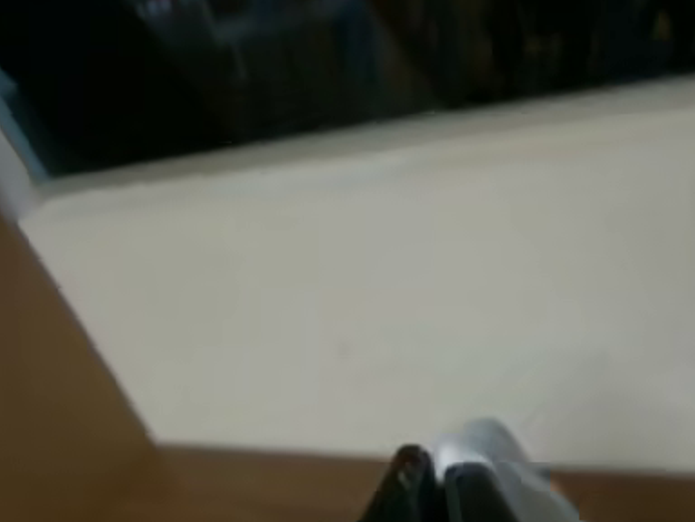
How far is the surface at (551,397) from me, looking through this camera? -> About 0.568 metres.
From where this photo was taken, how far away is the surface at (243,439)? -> About 0.807 metres.
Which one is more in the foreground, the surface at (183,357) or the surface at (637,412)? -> The surface at (637,412).
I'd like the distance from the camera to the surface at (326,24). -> About 0.508 metres.
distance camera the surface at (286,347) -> About 0.680 metres.
